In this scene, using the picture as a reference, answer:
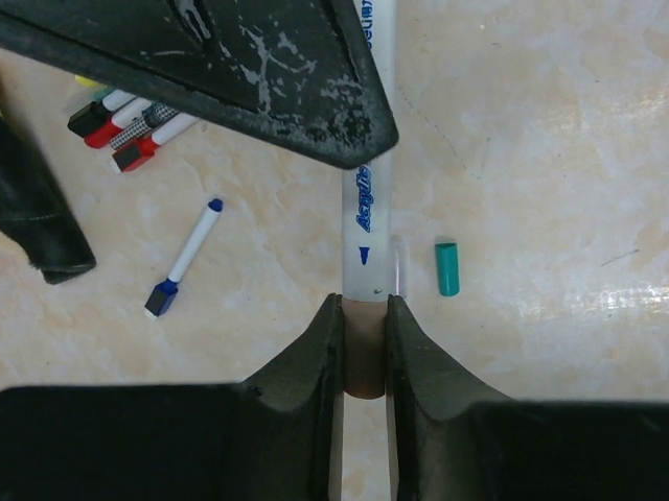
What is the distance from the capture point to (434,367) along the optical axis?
0.282ft

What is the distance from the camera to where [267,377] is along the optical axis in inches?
3.24

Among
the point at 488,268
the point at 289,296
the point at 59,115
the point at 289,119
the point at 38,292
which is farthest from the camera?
the point at 38,292

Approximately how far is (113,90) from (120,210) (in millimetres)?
84

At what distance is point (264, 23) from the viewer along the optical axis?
2.90 inches

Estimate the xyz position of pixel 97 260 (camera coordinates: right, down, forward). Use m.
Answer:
(-0.182, 0.008, 0.360)

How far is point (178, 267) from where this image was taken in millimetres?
325

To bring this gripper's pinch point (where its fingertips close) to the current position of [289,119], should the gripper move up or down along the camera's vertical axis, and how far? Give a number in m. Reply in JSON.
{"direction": "up", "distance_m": 0.042}

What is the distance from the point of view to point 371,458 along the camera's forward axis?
1.071 ft

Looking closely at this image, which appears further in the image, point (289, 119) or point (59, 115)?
point (59, 115)

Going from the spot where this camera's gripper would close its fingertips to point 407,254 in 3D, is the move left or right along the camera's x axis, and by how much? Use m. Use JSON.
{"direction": "right", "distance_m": 0.034}

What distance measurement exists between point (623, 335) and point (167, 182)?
0.304 metres

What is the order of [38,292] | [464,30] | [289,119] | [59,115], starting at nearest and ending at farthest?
[289,119]
[464,30]
[59,115]
[38,292]

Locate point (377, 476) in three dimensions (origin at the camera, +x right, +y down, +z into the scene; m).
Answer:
(0.032, 0.167, 0.330)

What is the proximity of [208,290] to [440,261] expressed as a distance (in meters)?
0.170

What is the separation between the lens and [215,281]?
32.9 cm

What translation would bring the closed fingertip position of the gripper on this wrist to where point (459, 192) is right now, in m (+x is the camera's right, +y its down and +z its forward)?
(0.061, -0.053, 0.106)

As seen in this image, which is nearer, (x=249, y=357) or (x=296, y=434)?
(x=296, y=434)

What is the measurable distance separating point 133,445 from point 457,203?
0.243m

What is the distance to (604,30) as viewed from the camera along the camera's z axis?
210 mm

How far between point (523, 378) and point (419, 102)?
7.00 inches

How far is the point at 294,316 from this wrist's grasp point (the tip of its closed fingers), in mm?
172

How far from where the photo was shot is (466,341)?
0.911ft

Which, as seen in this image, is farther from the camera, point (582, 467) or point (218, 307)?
point (218, 307)

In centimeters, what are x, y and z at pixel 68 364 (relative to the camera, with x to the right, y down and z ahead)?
(-23.0, 9.9, 40.6)

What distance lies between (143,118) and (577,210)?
271 millimetres

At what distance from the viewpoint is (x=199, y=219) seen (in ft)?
1.022
